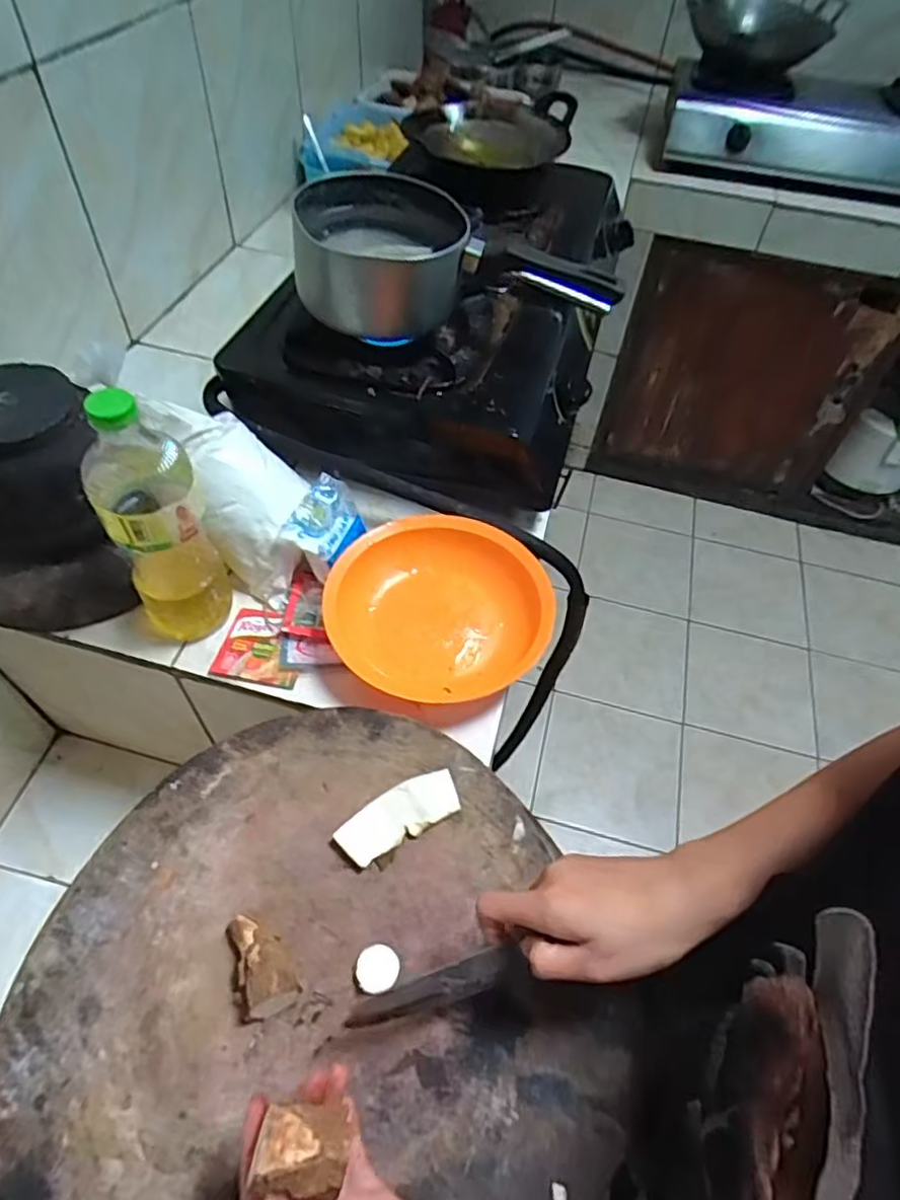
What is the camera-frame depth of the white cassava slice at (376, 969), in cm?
39.8
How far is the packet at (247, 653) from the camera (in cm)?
59.1
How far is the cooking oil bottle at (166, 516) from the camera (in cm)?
51.2
